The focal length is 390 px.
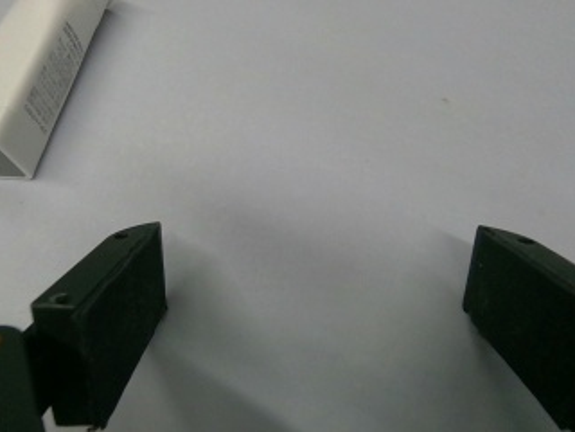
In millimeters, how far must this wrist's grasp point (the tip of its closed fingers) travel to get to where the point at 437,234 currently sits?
38

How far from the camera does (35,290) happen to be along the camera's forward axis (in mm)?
101

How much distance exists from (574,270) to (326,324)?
0.054 meters

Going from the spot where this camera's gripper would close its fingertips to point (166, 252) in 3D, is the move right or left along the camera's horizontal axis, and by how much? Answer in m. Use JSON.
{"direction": "left", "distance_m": 0.039}

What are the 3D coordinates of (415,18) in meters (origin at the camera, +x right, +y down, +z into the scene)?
(0.053, -0.081, 0.161)

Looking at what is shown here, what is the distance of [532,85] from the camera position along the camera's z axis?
0.144m

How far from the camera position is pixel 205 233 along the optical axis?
11.2cm

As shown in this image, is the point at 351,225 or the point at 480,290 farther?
the point at 351,225

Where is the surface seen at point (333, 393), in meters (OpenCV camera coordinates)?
(0.011, 0.042, 0.093)

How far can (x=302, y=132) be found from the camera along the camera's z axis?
13.0 cm

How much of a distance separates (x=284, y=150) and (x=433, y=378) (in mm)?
77

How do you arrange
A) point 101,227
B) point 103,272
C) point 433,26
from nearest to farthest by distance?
1. point 103,272
2. point 101,227
3. point 433,26

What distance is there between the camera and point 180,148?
0.413 feet

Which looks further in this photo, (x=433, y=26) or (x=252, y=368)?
(x=433, y=26)

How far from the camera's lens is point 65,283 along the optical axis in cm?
6.1

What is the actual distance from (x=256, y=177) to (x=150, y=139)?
3.8 centimetres

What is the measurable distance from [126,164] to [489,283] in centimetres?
10.6

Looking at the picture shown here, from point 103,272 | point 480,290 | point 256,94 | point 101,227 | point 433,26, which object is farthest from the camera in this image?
point 433,26

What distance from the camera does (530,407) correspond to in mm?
93

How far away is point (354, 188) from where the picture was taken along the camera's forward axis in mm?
121

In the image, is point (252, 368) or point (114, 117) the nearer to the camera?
point (252, 368)

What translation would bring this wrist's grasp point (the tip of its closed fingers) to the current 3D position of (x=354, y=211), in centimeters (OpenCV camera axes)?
(1.4, -0.8, 0.4)

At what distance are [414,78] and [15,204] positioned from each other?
0.140m

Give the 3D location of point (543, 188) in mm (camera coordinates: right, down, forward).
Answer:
(79, -9, 122)

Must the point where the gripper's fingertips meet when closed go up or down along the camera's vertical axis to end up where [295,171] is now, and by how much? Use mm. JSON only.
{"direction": "up", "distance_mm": 20}

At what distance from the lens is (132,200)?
11.6cm

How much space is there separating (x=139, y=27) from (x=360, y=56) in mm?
89
